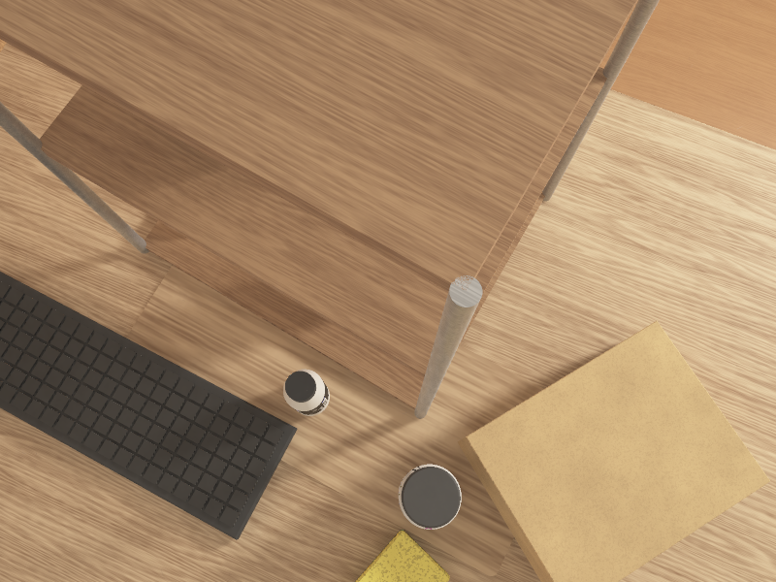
Compute the depth of the bottle at pixel column 306, row 392 in camera coordinates.
Answer: About 0.694 metres
How far off is the jar at pixel column 430, row 497 from whoever took this picture?
Answer: About 0.656 metres
Give me the depth of the keyboard at pixel column 135, row 410.
Answer: About 0.769 metres
the spot at column 624, row 76 further from lens than the spot at column 536, row 493
Answer: Yes
Out of the spot at column 154, row 380 and the box at pixel column 612, row 463, which one is the farther away?
Answer: The spot at column 154, row 380
Quick one: depth of the spot at column 655, row 526?
Answer: About 0.655 metres
Please determine how far apart the jar at pixel column 430, row 497 and the box at pixel column 612, row 463 are.
Answer: About 0.178 metres
Would you say the spot at column 606, row 256 sits under 2 metres away from the camera?
Answer: Yes
